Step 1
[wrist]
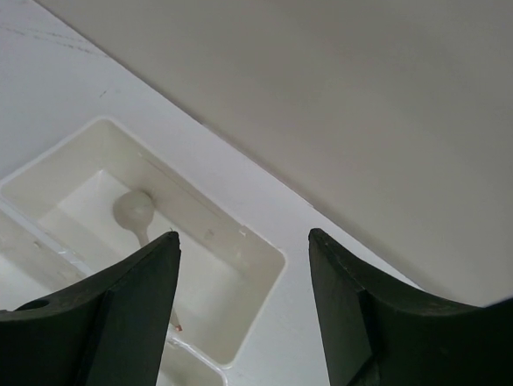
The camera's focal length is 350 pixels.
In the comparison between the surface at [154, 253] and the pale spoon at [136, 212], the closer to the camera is the surface at [154, 253].
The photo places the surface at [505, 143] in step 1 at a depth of 37.7 centimeters.
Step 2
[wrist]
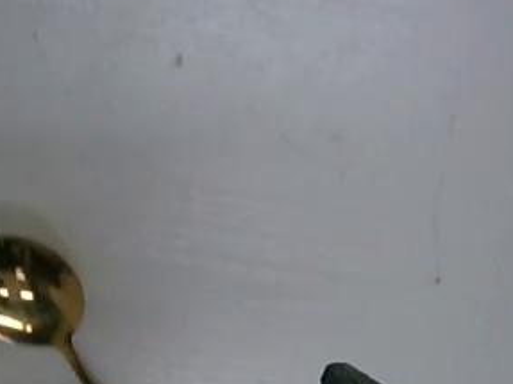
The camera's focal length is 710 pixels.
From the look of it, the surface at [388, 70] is 25.9 centimeters from the camera.
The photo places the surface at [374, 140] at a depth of 26.1 centimeters.
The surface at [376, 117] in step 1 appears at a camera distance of 42.3 centimeters.
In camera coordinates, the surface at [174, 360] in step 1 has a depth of 32.7 centimeters.
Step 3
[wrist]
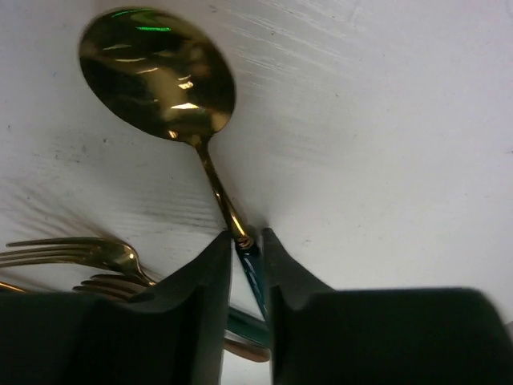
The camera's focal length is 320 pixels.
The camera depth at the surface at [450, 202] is 15.4 centimeters.
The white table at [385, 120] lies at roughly 11.6 centimeters from the camera.
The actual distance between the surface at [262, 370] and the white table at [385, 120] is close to 24.5 centimeters.
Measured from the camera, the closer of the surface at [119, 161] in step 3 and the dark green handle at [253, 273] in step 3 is the surface at [119, 161] in step 3.
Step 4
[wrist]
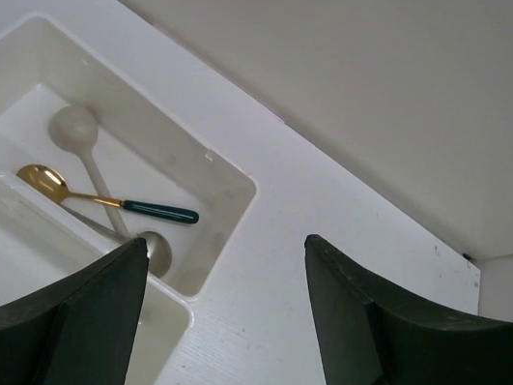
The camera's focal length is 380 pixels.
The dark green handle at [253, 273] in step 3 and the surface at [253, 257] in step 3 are 1.3 centimeters apart.
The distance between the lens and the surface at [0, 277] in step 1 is 33.9 centimeters.
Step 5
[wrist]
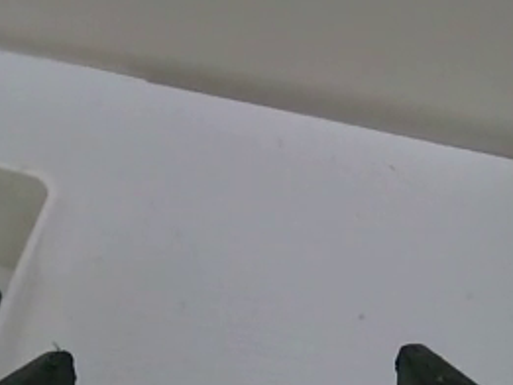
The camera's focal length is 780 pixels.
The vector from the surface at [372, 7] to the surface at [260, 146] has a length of 12.5 centimeters.
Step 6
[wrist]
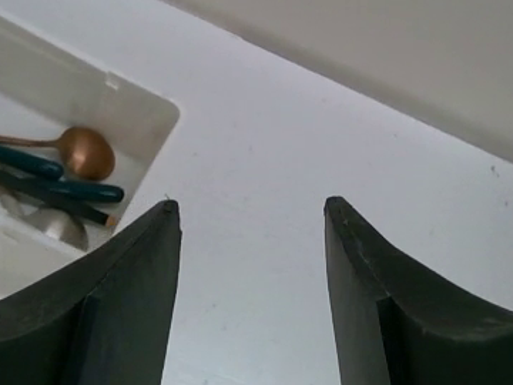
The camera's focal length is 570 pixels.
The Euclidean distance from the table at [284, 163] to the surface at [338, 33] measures 15.2 centimeters.
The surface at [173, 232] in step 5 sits 51.7 centimeters from the camera.
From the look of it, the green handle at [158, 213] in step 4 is 40.5 centimeters from the camera.
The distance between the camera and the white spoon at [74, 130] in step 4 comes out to 37.7 centimeters.
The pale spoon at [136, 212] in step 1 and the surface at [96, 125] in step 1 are 10.8 centimeters apart.
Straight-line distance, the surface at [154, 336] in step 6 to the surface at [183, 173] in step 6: 39.3 centimeters.
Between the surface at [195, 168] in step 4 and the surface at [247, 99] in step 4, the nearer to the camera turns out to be the surface at [195, 168] in step 4.
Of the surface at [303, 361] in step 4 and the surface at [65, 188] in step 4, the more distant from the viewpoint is the surface at [303, 361] in step 4.
